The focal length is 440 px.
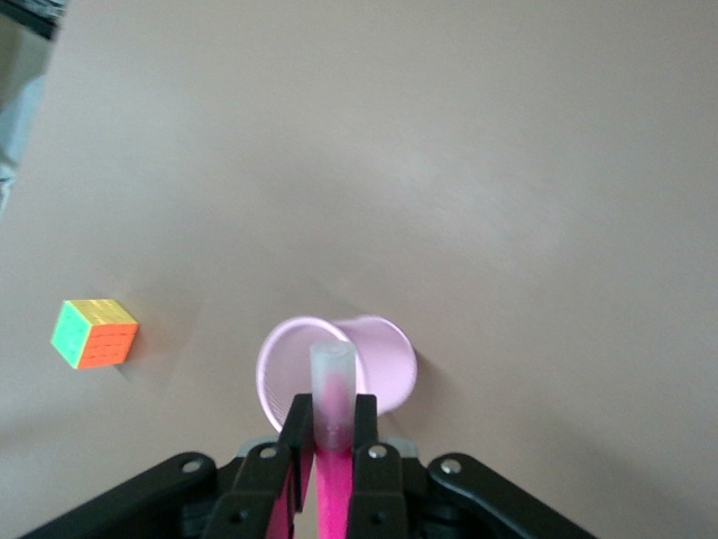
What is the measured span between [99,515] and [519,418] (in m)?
0.294

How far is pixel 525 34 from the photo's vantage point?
1.080 feet

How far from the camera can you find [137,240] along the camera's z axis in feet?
1.781

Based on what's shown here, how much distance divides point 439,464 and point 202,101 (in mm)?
499

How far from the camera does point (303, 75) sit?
429 mm

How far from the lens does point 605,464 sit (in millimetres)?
295

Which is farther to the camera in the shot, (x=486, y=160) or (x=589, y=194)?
(x=486, y=160)

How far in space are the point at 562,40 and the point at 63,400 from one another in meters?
0.729

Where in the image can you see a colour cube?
(95,331)

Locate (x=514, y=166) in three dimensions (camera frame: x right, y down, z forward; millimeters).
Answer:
(116, -82, 330)

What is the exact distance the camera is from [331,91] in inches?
16.22

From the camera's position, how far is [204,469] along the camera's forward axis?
0.109 metres

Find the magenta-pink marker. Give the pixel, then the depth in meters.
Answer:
(334, 386), 0.141 meters

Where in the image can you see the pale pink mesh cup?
(387,362)

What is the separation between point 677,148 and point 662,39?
0.074 meters

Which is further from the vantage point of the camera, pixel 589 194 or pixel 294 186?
pixel 294 186

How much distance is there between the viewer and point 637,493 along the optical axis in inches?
11.25

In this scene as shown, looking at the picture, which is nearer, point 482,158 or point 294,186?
point 482,158

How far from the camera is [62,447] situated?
60.5 cm

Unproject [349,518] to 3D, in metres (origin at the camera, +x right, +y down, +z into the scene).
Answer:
(-0.002, 0.048, 0.086)
